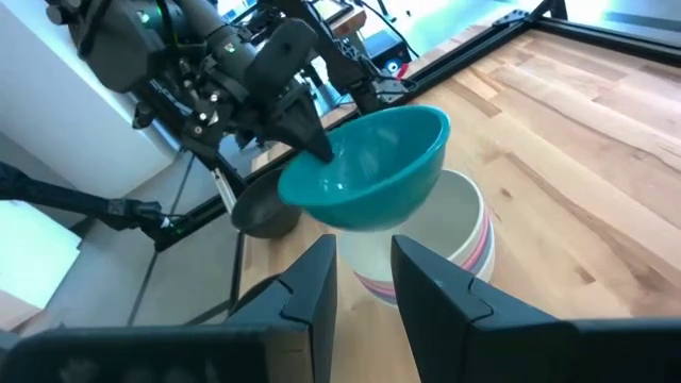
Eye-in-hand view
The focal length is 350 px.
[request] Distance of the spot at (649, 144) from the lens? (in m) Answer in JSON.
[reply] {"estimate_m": 0.409}
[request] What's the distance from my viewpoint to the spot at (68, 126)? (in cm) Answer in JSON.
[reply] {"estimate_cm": 344.4}
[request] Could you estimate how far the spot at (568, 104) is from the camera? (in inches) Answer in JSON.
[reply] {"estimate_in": 20.4}
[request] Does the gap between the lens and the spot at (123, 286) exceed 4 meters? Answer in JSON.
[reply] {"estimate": false}
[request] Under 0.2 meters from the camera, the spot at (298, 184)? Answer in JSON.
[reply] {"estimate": false}
